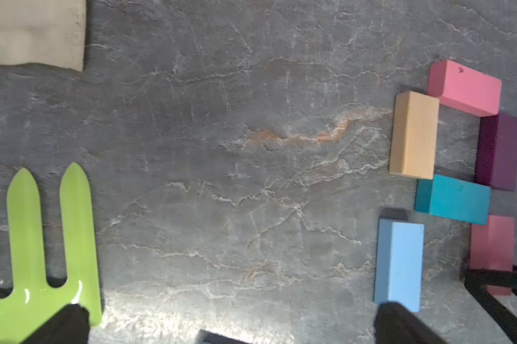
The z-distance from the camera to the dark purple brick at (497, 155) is 25.0 cm.
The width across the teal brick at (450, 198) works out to 2.9 cm.
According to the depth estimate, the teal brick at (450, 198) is 23.4 cm from the camera.
